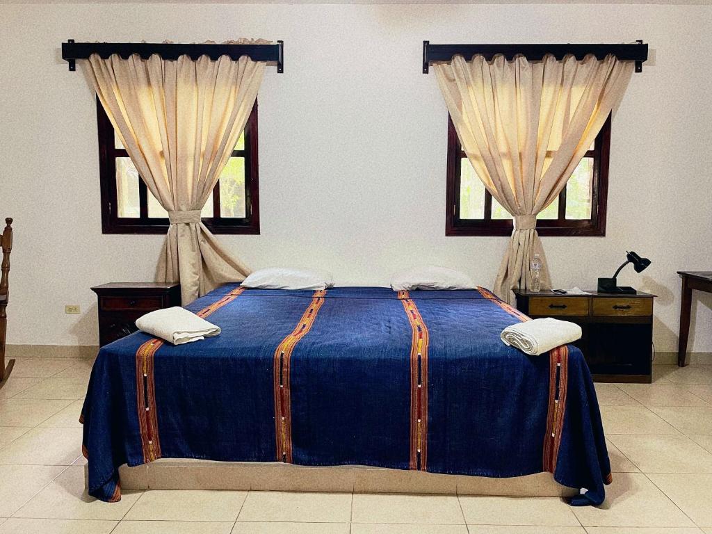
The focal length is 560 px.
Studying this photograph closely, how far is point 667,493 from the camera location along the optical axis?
237cm

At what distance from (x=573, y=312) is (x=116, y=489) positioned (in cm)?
303

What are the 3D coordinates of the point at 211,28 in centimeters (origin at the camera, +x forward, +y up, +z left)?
(419, 178, 108)

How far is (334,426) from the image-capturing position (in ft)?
7.47

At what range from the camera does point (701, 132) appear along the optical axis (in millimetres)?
4207

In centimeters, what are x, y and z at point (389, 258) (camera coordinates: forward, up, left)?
(434, 7, -26)

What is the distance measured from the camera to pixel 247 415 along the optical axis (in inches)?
90.2

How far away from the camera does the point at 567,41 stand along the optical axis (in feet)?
13.6

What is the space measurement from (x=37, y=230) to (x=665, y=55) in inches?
195

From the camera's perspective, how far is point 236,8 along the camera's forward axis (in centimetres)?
417

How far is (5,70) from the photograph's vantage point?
4250 millimetres

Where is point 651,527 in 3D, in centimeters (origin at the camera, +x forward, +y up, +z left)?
(211, -98, -111)

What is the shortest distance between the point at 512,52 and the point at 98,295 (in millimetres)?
3418

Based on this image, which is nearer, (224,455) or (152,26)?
(224,455)

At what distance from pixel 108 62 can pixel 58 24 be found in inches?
20.5

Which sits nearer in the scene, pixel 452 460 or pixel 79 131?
pixel 452 460

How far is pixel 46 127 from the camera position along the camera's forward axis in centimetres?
429

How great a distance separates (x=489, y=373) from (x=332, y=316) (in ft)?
3.37

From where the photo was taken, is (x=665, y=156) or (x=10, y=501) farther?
(x=665, y=156)

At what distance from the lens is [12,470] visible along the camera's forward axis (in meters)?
2.56

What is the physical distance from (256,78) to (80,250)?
1.91m
